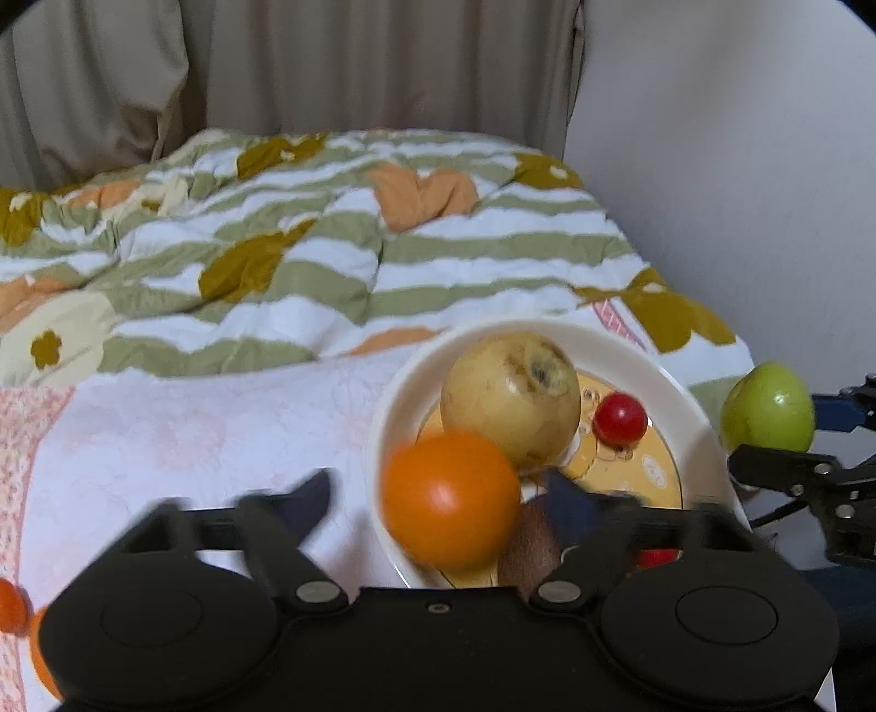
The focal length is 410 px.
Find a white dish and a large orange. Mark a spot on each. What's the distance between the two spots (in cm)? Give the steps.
White dish: pixel (603, 354), depth ≈ 25.0 cm
Large orange: pixel (451, 491), depth ≈ 14.7 cm
Difference in the image plane ≈ 11.7 cm
Depth difference = 25.0 − 14.7 = 10.3 cm
Total distance = √(difference in the image plane² + depth difference²) = √(11.7² + 10.3²) = 15.6 cm
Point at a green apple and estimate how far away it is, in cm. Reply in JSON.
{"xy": [767, 409], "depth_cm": 13.2}
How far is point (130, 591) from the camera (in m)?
0.049
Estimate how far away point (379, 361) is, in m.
0.277
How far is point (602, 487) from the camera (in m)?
0.213
